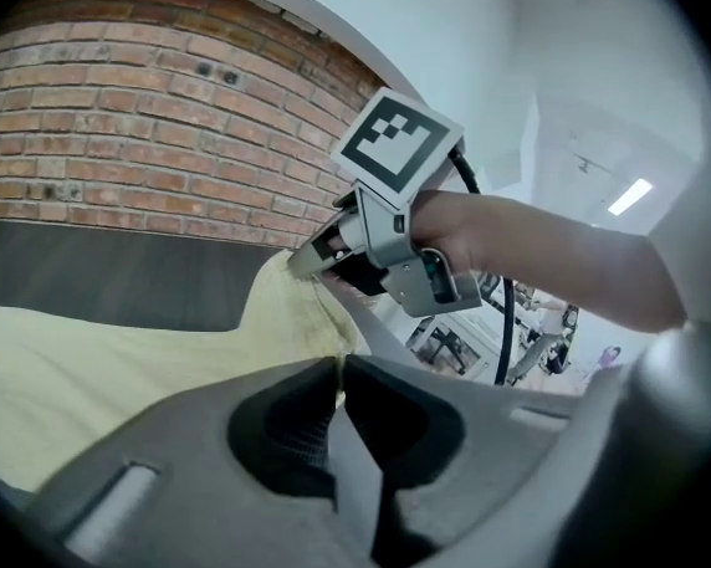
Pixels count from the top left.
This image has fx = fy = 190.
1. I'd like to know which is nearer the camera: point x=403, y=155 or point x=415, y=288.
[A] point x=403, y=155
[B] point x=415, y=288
[A] point x=403, y=155
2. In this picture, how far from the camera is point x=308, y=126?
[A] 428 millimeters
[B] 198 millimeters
[A] 428 millimeters
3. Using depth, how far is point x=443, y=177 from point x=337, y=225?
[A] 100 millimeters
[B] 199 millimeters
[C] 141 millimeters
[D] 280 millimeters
[A] 100 millimeters
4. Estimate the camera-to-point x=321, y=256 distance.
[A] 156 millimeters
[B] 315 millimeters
[A] 156 millimeters
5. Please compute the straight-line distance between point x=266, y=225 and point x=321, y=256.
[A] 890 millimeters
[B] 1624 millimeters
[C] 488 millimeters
[C] 488 millimeters
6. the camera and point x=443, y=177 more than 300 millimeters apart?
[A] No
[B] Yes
[A] No
